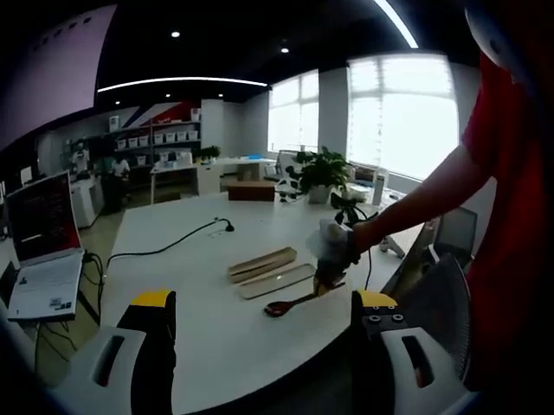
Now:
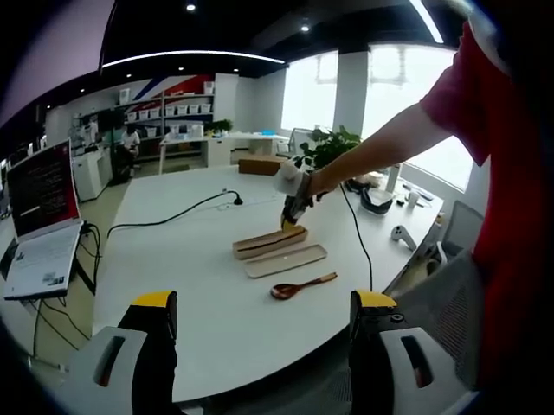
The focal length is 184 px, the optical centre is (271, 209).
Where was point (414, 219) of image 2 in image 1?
hidden
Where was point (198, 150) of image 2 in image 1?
[188, 177]
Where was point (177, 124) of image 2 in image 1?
[166, 152]
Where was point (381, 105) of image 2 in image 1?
[363, 120]
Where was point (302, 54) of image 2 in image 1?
[284, 76]
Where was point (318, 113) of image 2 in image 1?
[303, 134]
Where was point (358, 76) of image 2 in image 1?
[339, 93]
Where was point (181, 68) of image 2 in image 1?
[168, 95]
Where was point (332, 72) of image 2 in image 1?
[314, 90]
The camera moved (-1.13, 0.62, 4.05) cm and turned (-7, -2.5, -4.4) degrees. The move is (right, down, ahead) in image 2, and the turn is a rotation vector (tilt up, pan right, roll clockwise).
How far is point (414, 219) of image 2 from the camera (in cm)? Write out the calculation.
Match in image 1: hidden, so can't triangulate
Estimated depth ≈ 77.0 cm
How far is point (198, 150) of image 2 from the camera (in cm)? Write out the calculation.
Match in image 1: (188, 177)
Lens distortion: too large to triangulate
Estimated depth ≈ 480.5 cm
